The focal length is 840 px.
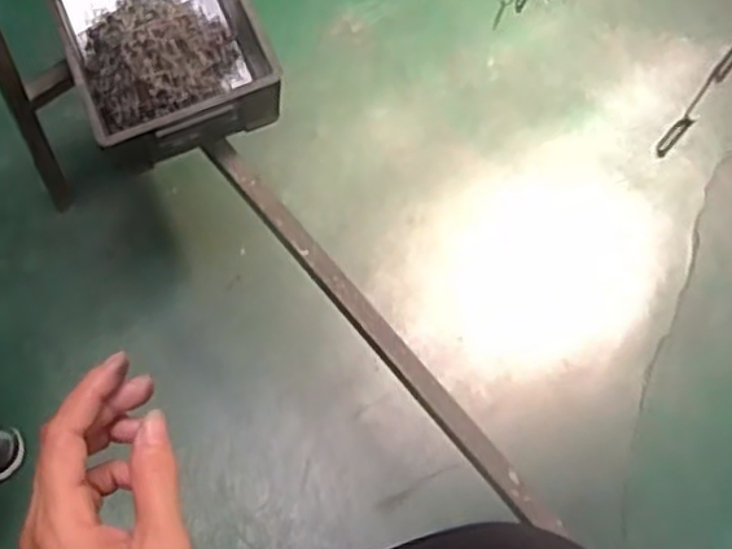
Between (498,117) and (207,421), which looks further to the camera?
(498,117)

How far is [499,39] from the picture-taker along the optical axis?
168.7 centimetres

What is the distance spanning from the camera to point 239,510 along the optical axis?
1287 millimetres

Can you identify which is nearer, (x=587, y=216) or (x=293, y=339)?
(x=293, y=339)

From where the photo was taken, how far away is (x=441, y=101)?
1617 millimetres

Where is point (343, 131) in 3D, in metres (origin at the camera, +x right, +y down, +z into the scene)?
(-0.045, -0.255, 1.551)

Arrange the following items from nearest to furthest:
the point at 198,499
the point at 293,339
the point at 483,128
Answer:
the point at 198,499, the point at 293,339, the point at 483,128

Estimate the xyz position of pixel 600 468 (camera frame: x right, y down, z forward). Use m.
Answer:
(0.364, 0.310, 1.411)

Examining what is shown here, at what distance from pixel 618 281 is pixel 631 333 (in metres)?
0.101

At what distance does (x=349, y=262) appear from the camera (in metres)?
1.488

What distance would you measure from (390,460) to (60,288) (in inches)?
24.50

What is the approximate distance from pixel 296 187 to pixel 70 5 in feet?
1.625

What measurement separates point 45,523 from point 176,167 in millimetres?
1257

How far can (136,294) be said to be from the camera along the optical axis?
1.409 m

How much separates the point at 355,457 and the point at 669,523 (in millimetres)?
493

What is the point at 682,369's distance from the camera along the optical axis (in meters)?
1.467

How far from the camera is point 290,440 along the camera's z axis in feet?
4.415

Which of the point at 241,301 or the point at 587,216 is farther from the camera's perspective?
the point at 587,216

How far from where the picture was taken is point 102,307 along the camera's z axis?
138.6cm

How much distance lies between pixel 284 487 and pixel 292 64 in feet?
2.619

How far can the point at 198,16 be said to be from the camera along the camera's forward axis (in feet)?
3.712

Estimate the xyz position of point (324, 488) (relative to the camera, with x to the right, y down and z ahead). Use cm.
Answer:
(-6.7, 34.0, 132.8)

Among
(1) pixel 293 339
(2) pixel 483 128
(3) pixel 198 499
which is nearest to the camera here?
(3) pixel 198 499
